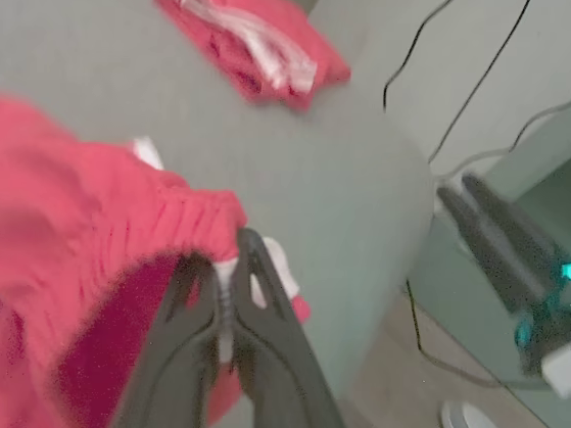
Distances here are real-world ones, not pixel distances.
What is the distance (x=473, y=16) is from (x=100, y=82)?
2.450ft

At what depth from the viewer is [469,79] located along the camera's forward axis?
0.94 m

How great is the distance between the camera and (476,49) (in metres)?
0.92

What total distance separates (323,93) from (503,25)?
483 millimetres

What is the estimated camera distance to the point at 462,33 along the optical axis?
0.92 meters

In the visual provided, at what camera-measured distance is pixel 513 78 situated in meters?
0.90

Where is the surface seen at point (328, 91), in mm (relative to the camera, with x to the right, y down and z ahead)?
(48, -142, 584)

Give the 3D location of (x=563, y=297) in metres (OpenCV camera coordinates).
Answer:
(0.146, 0.044, 0.282)

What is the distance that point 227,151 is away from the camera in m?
0.40

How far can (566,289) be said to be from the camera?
0.28 m

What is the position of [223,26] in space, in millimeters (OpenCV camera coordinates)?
(-62, -186, 485)

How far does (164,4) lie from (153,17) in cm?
3.0

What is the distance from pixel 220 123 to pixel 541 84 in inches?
26.89

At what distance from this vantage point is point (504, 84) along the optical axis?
2.990 ft

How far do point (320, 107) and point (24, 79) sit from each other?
1.027ft

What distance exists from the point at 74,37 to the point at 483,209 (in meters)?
0.33

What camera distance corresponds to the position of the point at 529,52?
34.37 inches

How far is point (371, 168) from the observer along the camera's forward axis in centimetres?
53.9
